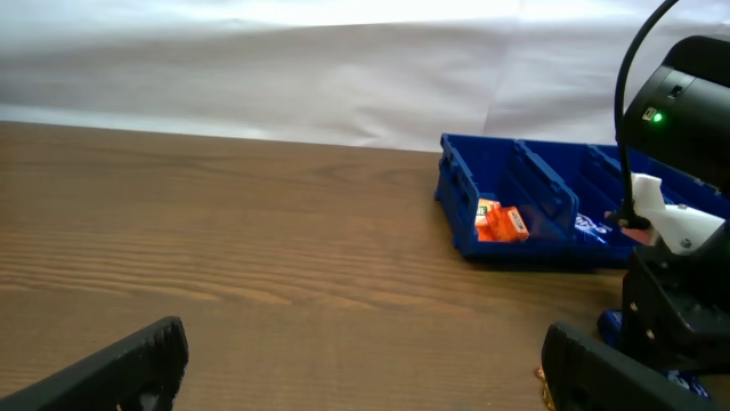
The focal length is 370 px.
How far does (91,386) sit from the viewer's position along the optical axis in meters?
0.07

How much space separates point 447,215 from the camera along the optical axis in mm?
445

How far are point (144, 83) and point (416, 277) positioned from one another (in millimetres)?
521

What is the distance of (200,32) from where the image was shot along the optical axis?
0.54 m

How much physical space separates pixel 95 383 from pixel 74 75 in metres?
0.69

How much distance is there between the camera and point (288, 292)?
33.5 centimetres

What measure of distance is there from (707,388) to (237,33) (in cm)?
64.3

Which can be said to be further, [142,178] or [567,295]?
[142,178]

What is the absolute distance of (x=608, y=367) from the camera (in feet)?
0.23

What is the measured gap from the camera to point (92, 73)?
0.57 m

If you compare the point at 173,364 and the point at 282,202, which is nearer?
the point at 173,364

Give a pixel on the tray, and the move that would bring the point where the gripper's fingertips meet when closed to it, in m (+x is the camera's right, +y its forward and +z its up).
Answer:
[457,211], offset (0.109, 0.306, 0.030)

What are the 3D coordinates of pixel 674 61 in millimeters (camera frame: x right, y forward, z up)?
(169, 195, 77)

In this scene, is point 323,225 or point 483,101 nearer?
point 323,225

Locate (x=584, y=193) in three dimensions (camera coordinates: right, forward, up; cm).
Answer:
(29.5, 47.6, 1.7)

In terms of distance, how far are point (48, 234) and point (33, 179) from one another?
14.1cm

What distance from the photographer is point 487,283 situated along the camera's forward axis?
0.36 m

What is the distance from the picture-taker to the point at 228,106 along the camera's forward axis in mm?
595
